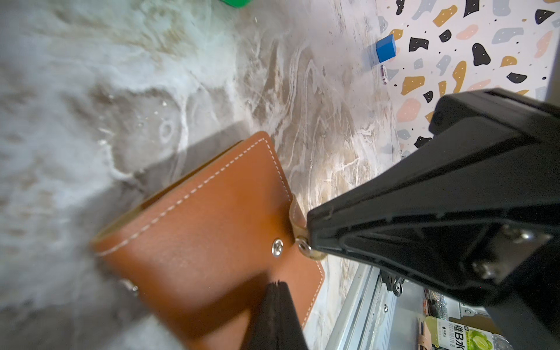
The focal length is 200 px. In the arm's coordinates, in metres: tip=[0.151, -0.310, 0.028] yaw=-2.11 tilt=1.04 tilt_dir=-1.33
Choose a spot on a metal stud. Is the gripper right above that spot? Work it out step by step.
Metal stud: at (277, 247)
Spot straight below the gripper: (252, 285)
Offset right in the picture ≈ 0.001 m
Offset up in the picture ≈ 0.019 m
Picture right, in the arm's axes = (cos(yaw), sin(yaw)) = (cos(-2.11), sin(-2.11)) = (-0.513, -0.858)
Picture up, in the arm's axes = (-sin(yaw), cos(yaw)) = (0.858, -0.513)
Move = offset right × picture right + offset up × picture up = 0.001 × (-0.513, -0.858) + 0.019 × (0.858, -0.513) = (0.016, -0.011) m
Goal = tip + move = (0.151, -0.310) + (0.016, -0.011) = (0.167, -0.321) m
Distance to move = √(0.016² + (-0.011)²) = 0.019 m
Lined up (within 0.02 m)? 0.019 < 0.02, so yes
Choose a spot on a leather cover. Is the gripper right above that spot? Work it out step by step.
Leather cover: at (212, 230)
Spot straight below the gripper: (252, 285)
Offset right in the picture ≈ -0.036 m
Offset up in the picture ≈ 0.029 m
Picture right, in the arm's axes = (cos(yaw), sin(yaw)) = (cos(-2.11), sin(-2.11)) = (-0.513, -0.858)
Picture up, in the arm's axes = (-sin(yaw), cos(yaw)) = (0.858, -0.513)
Move = offset right × picture right + offset up × picture up = -0.036 × (-0.513, -0.858) + 0.029 × (0.858, -0.513) = (0.043, 0.016) m
Goal = tip + move = (0.151, -0.310) + (0.043, 0.016) = (0.194, -0.294) m
Distance to move = √(0.043² + 0.016²) = 0.046 m
Lined up (within 0.02 m)? 0.046 ≥ 0.02, so no
